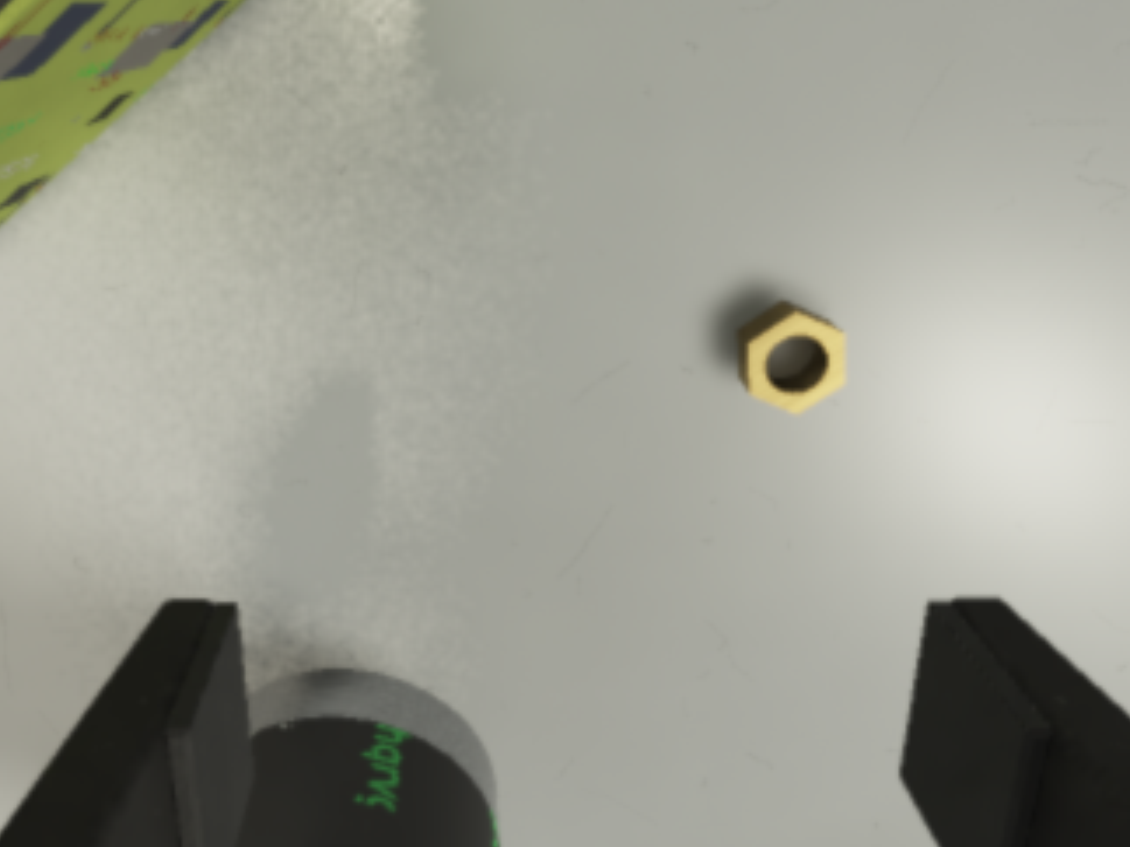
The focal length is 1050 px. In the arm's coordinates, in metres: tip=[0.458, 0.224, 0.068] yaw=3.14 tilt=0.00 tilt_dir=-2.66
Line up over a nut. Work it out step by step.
Nut: at (809, 376)
Spot straight below the gripper: (524, 364)
Gap right in the picture ≈ 0.049 m
Gap up in the picture ≈ -0.001 m
Picture right, in the arm's axes = (cos(yaw), sin(yaw)) = (cos(3.14), sin(3.14)) = (-1.000, 0.002)
Picture up, in the arm's axes = (-sin(yaw), cos(yaw)) = (-0.002, -1.000)
Move = gap right * picture right + gap up * picture up = 0.049 * (-1.000, 0.002) + (-0.001) * (-0.002, -1.000) = (-0.049, 0.001) m
Goal = tip + move = (0.458, 0.224) + (-0.049, 0.001) = (0.409, 0.225) m
Length of the move = sqrt((-0.049)^2 + 0.001^2) = 0.049 m
Lined up before moving (within 0.02 m)? 0.049 >= 0.02, so no
